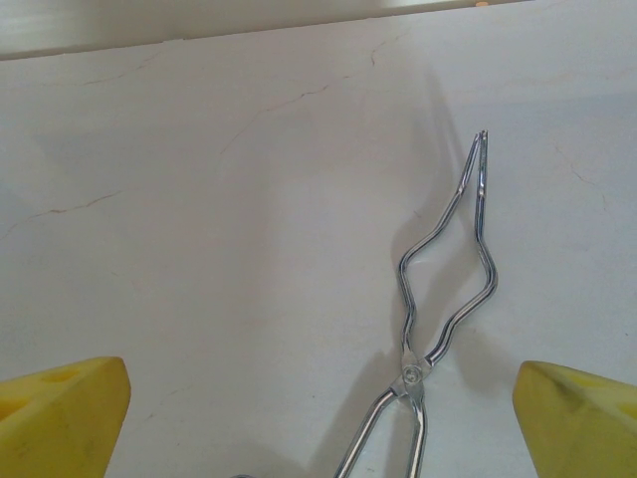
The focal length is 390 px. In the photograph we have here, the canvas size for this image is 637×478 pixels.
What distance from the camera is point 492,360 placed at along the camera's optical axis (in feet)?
0.503

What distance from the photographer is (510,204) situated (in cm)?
20.0

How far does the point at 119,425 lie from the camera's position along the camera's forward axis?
93mm

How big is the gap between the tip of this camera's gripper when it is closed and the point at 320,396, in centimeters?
6.8

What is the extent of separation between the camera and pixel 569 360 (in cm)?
15.0

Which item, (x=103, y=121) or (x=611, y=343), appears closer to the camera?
(x=611, y=343)

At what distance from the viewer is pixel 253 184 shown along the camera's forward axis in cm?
23.9

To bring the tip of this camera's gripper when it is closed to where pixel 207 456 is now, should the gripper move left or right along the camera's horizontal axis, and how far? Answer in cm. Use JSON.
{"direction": "left", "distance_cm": 4.3}

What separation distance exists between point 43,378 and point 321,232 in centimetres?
14.5

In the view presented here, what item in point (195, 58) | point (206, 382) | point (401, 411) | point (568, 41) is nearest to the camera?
point (401, 411)

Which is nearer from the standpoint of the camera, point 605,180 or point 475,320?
point 475,320

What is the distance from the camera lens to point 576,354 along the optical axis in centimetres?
15.1

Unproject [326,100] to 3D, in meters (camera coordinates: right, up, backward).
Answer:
(0.008, 0.102, -0.285)

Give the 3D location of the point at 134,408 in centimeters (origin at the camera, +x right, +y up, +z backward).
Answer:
(-7.7, -7.1, -16.3)

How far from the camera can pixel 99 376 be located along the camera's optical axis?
84mm

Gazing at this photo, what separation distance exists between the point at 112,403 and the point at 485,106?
0.853 ft

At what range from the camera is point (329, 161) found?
0.242 m

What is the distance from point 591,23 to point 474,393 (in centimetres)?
31.1

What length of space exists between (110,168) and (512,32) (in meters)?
0.323

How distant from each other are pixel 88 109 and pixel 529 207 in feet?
1.128

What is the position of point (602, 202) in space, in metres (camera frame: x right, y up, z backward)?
(0.143, 0.018, -0.193)

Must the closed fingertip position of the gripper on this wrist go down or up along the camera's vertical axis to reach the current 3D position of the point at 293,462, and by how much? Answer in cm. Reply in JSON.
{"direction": "down", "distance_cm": 4.8}

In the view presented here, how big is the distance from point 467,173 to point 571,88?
0.357ft

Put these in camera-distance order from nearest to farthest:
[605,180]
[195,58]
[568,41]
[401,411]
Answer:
[401,411] < [605,180] < [568,41] < [195,58]

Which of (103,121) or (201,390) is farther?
(103,121)

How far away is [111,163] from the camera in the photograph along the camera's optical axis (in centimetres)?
27.5

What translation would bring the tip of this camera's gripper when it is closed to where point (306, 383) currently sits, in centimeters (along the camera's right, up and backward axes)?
(-0.6, -2.6, -6.6)
